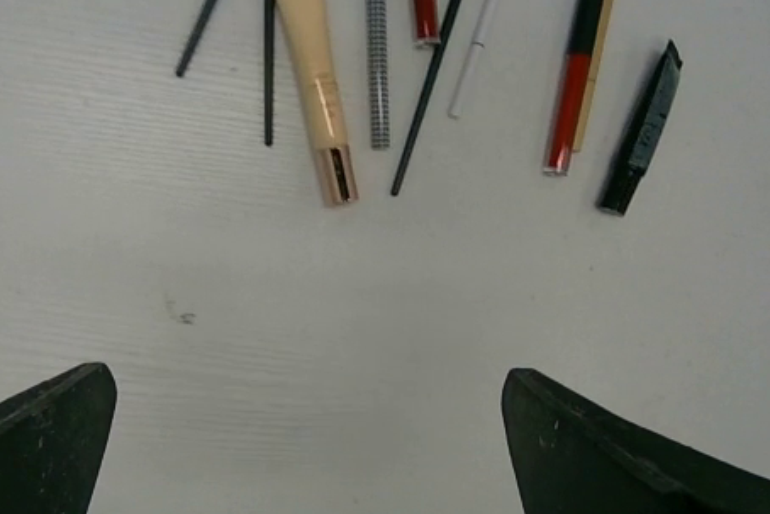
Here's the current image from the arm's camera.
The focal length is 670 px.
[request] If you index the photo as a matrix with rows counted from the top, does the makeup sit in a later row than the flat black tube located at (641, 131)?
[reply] no
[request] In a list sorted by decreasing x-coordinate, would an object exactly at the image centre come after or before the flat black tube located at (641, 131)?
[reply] after
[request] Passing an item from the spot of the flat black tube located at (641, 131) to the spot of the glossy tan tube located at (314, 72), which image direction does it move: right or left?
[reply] left
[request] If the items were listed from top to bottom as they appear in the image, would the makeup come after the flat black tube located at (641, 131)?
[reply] no
